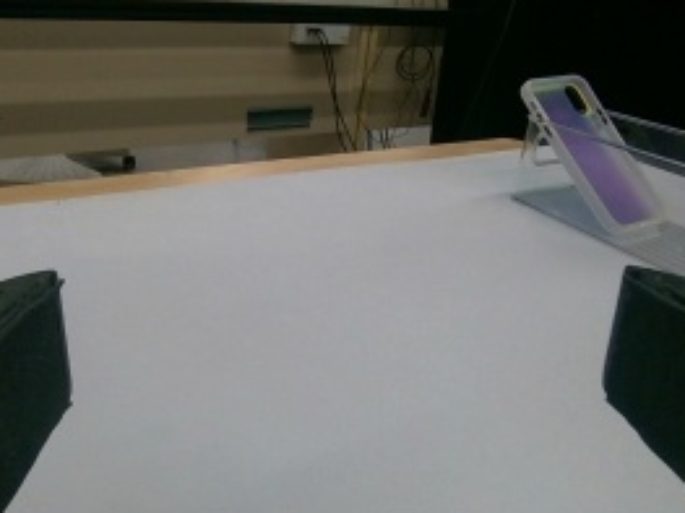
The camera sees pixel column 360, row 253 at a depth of 38.6 cm.
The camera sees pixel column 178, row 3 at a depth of 105.3 cm.
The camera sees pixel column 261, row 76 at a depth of 154.1 cm.
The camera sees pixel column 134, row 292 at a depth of 30.9 cm.
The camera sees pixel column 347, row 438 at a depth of 23.3 cm.
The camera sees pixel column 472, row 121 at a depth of 150.3 cm.
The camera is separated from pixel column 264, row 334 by 29.1 cm.
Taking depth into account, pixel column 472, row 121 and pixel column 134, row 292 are 132.8 cm apart.
